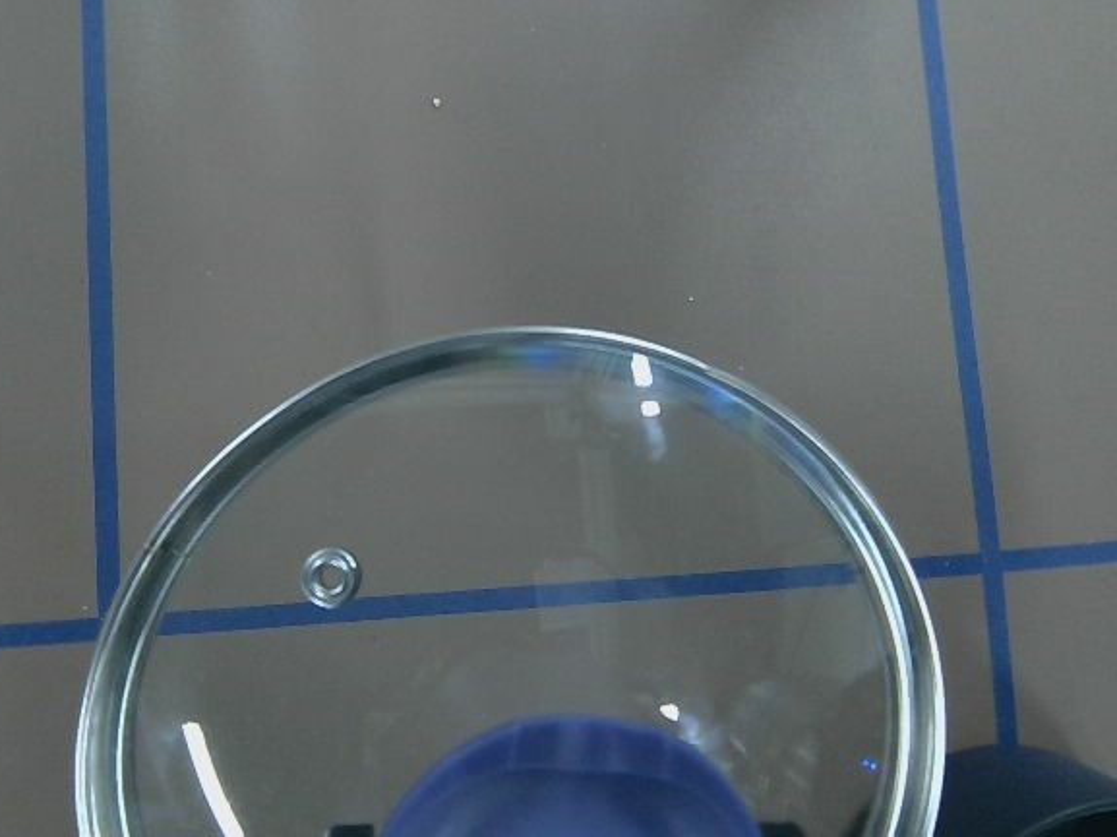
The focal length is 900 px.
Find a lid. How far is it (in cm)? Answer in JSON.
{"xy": [543, 527], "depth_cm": 40.0}
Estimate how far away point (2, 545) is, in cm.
39.1
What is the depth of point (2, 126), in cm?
40.3
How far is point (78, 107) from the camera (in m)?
0.406
